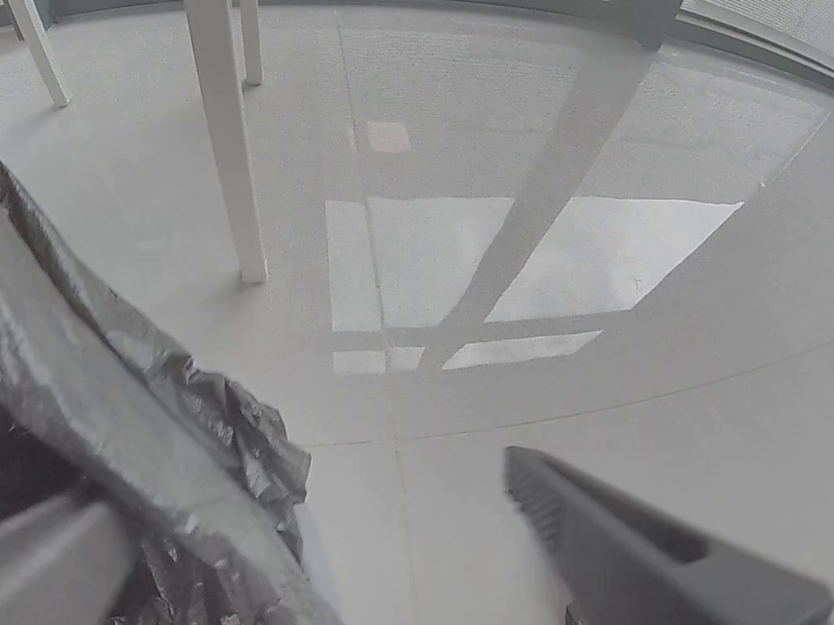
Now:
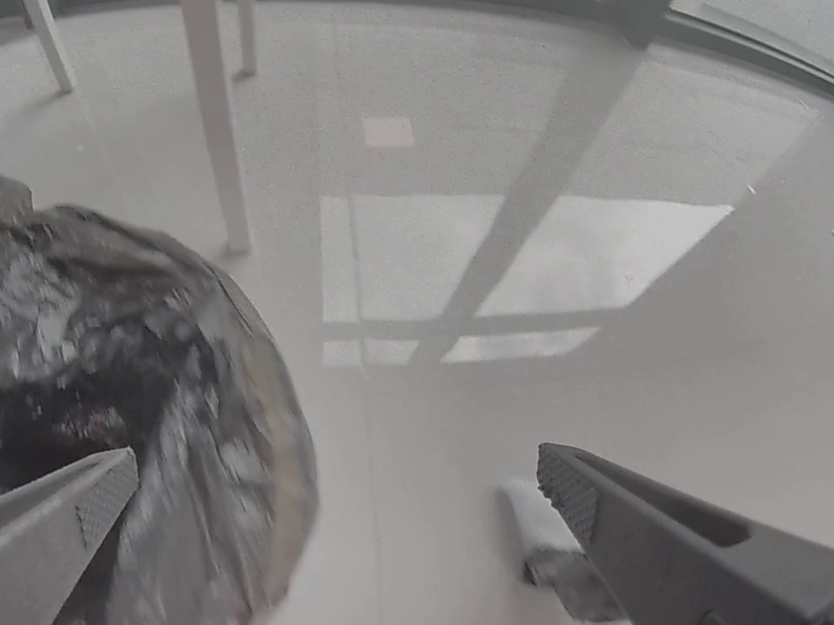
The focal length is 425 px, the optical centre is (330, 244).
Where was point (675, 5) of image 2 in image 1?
[684, 5]
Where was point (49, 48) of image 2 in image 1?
[41, 60]
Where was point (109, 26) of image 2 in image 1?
[103, 35]
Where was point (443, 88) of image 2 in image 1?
[453, 93]
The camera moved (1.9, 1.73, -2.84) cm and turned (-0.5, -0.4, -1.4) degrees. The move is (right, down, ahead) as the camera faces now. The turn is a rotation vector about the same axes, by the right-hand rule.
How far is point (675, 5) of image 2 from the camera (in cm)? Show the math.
Same point in image 1: (684, 5)
Lens distortion: too large to triangulate
Estimated depth ≈ 92.6 cm
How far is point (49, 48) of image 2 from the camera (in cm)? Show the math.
Same point in image 1: (41, 60)
Lens distortion: too large to triangulate
Estimated depth ≈ 59.0 cm
